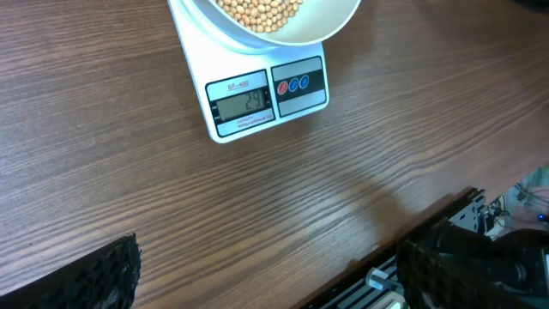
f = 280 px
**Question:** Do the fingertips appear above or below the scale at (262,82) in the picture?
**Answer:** Below

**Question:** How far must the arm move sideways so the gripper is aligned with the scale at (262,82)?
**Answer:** 1.3 centimeters left

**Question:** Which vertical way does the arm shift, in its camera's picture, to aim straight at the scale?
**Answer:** Up

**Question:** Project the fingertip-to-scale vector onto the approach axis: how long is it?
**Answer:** 22.2 centimeters

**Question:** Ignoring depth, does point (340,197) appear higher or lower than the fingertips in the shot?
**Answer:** Higher

